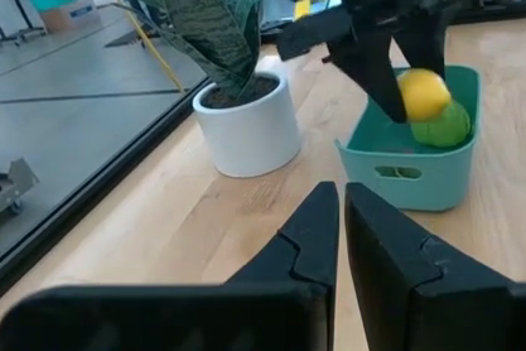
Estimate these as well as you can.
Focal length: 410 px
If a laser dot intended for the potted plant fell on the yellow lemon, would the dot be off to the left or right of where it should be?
right

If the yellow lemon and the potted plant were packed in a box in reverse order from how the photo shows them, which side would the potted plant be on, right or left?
right

